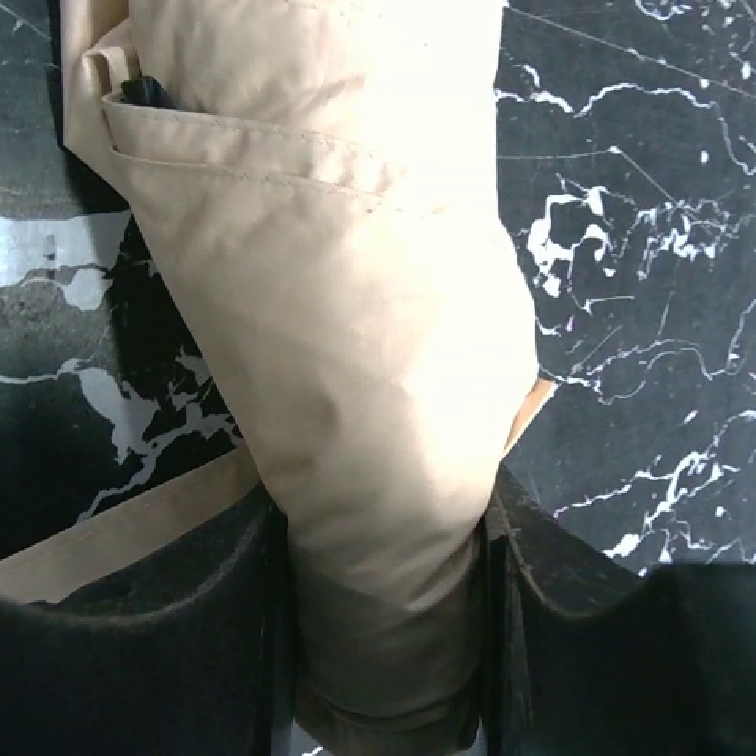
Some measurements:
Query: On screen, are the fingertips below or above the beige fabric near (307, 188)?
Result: In the image, the fingertips are below the beige fabric near (307, 188).
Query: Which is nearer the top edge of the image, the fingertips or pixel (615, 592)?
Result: The fingertips are closer to the top edge than pixel (615, 592).
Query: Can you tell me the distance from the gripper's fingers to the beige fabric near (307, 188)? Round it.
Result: 7 cm from the fingertips.
